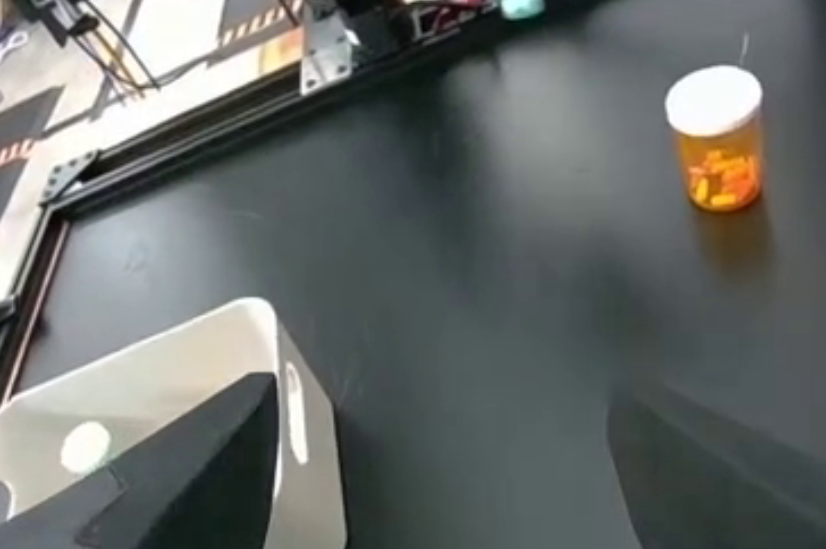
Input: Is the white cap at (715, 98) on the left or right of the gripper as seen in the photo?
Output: right
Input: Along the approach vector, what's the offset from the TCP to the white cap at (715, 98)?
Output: ~287 mm
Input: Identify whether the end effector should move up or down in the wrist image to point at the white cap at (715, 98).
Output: up
